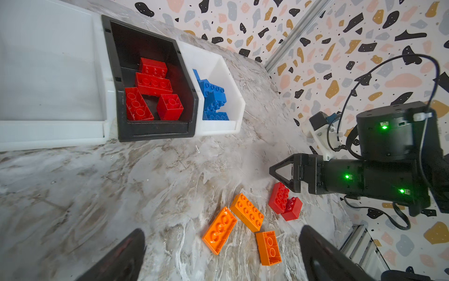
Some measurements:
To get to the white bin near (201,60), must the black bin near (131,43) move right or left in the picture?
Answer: right
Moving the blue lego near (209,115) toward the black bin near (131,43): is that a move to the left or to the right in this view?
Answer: left
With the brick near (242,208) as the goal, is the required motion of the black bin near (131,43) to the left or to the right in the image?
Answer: right
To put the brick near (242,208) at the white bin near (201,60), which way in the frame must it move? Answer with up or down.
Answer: up
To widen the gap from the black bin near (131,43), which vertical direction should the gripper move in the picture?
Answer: down
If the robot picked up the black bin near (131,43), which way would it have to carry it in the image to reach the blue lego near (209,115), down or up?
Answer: down
